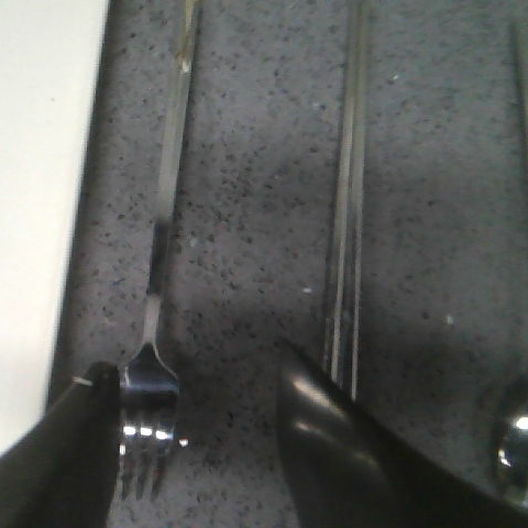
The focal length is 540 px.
1. displacement to the fork at 162,242, fingertip origin, gripper axes
14 mm left; 5 mm up; 88 mm forward.
2. How far to go forward till I'm level with the spoon at 521,436?
a. 149 mm b. 63 mm c. 41 mm d. 97 mm
b. 63 mm
3. Move the end effector until it points at the spoon at 521,436 — how far in each direction, sideways and vertical?
a. 115 mm left; 60 mm down b. 115 mm right; 60 mm up c. 115 mm right; 60 mm down d. 115 mm left; 60 mm up
c. 115 mm right; 60 mm down
